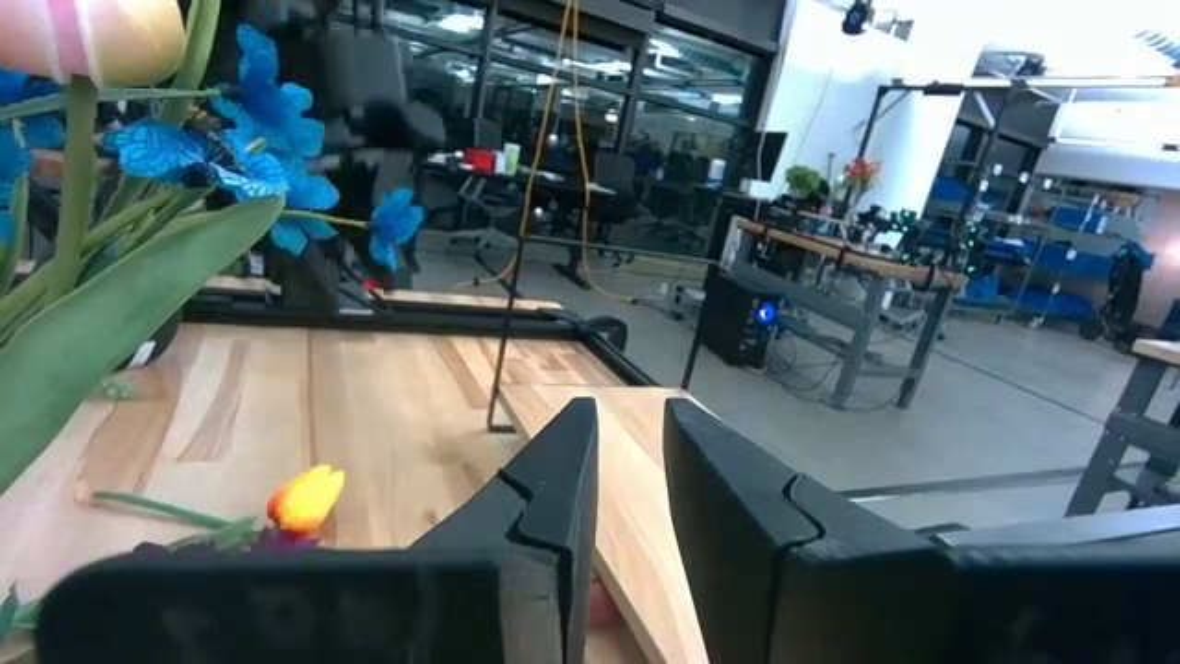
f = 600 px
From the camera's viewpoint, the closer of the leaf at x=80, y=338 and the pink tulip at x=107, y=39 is the pink tulip.
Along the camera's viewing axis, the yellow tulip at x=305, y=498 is 34.7 centimeters out.
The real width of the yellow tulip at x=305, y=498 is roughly 2.9 centimeters.
